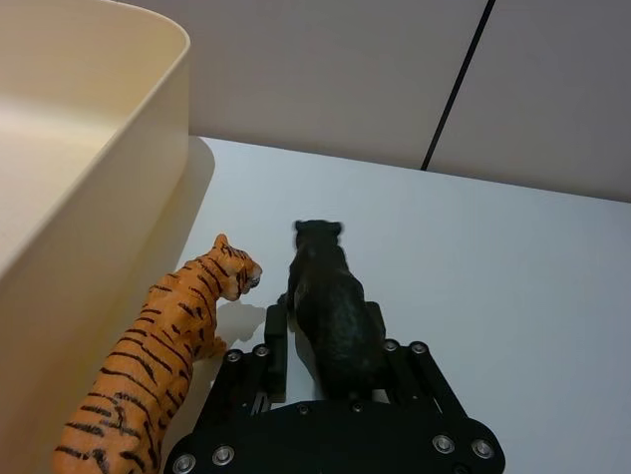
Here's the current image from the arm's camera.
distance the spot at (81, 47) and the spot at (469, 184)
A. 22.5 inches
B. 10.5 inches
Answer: B. 10.5 inches
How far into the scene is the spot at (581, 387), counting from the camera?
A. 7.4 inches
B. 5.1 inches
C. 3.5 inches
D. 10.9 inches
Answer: A. 7.4 inches
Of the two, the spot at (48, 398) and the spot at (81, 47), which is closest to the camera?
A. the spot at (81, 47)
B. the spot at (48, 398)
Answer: B. the spot at (48, 398)
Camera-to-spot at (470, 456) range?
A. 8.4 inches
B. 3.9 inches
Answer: B. 3.9 inches
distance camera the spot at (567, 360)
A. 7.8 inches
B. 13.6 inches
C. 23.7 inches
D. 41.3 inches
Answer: A. 7.8 inches
